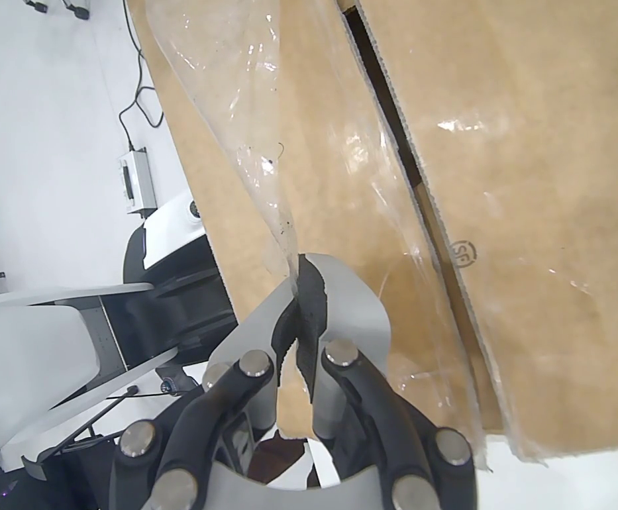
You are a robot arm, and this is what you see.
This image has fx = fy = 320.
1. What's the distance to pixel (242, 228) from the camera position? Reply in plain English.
Looking through the camera, pixel (242, 228) is about 174 millimetres away.
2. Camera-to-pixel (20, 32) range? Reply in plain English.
The photo places pixel (20, 32) at a depth of 1683 millimetres.
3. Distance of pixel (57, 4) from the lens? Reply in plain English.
Pixel (57, 4) is at a depth of 1496 millimetres.
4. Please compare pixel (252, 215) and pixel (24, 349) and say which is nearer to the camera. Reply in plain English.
Comparing pixel (252, 215) and pixel (24, 349), the smaller distance from the camera belongs to pixel (252, 215).
